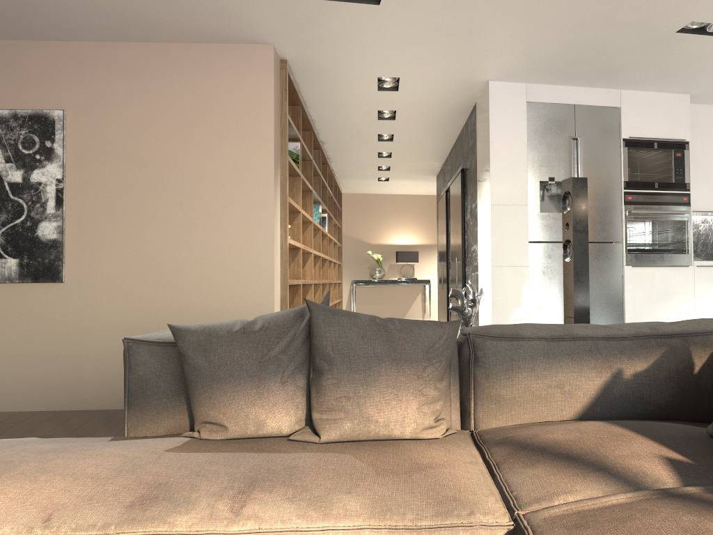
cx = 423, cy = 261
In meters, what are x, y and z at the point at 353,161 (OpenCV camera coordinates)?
(-0.97, -1.38, 8.44)

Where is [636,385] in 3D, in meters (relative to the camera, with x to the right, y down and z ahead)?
(0.65, 0.38, 1.88)

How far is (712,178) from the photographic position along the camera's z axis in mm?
5825

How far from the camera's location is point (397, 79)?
5076 mm

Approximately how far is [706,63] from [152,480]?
481 cm

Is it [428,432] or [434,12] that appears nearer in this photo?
[428,432]

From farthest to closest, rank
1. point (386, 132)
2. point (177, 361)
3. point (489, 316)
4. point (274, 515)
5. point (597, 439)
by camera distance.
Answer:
1. point (386, 132)
2. point (489, 316)
3. point (177, 361)
4. point (597, 439)
5. point (274, 515)

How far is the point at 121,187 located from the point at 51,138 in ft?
1.82

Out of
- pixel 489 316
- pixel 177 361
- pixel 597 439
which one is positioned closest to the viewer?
pixel 597 439

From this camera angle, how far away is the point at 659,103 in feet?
17.8

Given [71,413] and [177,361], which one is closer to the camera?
[177,361]

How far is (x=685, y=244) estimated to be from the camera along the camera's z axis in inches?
215

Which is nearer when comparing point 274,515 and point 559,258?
point 274,515

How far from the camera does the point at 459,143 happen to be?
695 centimetres

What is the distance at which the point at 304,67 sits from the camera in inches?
186

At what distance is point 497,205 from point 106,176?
2909 millimetres

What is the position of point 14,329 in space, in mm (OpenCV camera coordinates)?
(-2734, 453, 4095)

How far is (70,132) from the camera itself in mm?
4159

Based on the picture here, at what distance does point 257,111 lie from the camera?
13.9ft

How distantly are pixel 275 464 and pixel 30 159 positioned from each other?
3.72 metres

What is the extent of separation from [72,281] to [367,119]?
3214 mm

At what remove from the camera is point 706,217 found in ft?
20.3

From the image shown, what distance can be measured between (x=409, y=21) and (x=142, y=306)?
259cm
